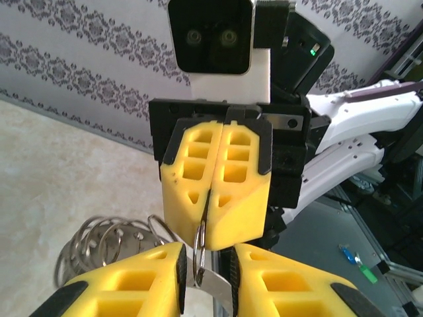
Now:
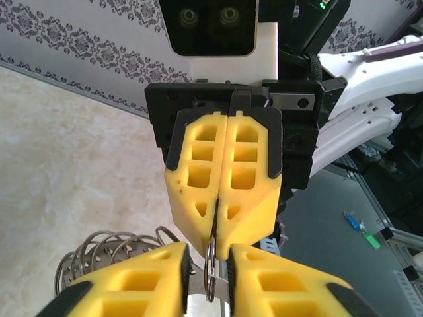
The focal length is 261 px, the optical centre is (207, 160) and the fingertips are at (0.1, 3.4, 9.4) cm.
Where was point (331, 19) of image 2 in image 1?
[318, 65]
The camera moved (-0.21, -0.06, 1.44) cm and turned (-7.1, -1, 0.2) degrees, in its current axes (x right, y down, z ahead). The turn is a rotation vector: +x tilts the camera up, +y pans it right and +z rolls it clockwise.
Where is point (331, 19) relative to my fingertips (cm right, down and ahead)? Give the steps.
In image 1: (318, 65)
Lens distortion: too large to triangulate
Estimated depth ≈ 19.8 cm
Right of the camera ≈ 9.6 cm
Down from the camera ≈ -10.9 cm
From the fingertips = (right, down, depth) - fingertips = (9.6, -10.9, 19.8) - (0.1, 3.4, 9.4) = (9.5, -14.3, 10.4) cm
Would the fingertips close on that exact spot? no
